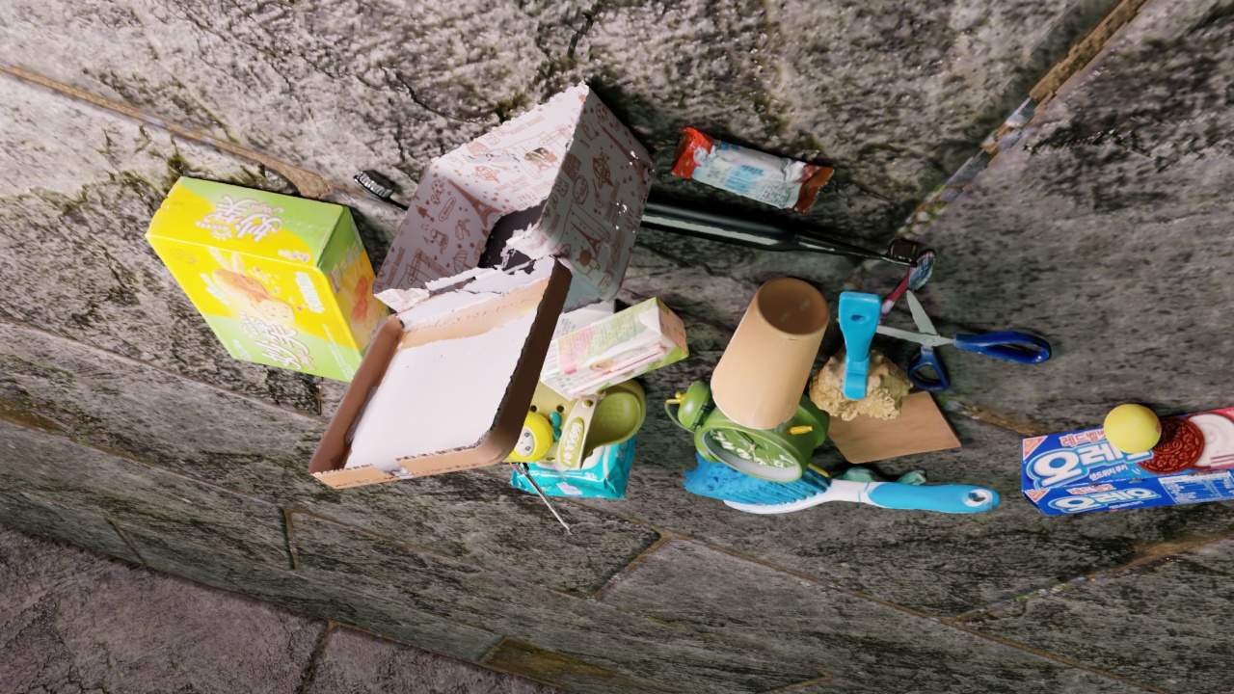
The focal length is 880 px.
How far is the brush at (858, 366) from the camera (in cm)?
65.3
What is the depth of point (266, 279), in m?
0.780
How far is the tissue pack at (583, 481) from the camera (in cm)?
94.7
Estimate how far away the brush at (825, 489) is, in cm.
88.7
